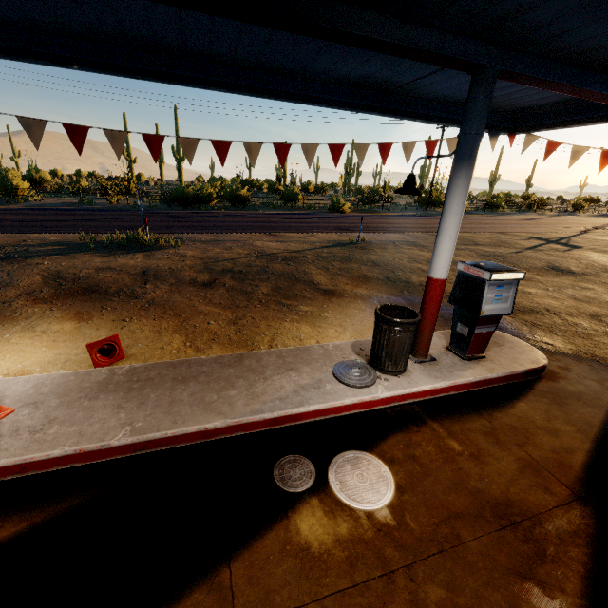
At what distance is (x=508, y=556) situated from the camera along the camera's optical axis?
2.51 m

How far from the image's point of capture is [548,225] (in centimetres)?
2292

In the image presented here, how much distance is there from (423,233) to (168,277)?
45.6ft

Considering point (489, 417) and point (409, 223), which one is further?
point (409, 223)

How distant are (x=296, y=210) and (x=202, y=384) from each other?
2280 centimetres

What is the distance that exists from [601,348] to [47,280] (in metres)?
12.3

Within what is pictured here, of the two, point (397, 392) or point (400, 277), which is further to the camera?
point (400, 277)

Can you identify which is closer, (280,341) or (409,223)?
(280,341)

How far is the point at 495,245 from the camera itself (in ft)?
47.6

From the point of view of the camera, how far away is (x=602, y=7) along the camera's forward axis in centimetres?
260

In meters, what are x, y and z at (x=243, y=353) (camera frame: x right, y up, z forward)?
(-0.95, -0.78, 4.77)

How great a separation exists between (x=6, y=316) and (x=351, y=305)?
6825 mm

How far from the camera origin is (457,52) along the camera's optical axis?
10.7 ft

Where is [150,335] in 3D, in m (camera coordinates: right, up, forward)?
(-2.70, -0.56, 5.36)

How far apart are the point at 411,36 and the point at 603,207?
68692 mm

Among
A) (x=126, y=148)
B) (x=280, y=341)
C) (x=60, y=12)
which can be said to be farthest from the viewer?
(x=126, y=148)

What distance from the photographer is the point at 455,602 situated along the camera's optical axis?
2.21m

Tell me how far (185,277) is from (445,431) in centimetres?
691

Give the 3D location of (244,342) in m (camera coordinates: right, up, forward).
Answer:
(-1.07, -0.69, 5.46)

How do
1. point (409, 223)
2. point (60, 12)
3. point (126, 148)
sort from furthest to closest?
point (126, 148) → point (409, 223) → point (60, 12)

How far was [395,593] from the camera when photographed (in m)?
2.24

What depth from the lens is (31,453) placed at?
114 inches

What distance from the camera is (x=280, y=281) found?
27.3 feet
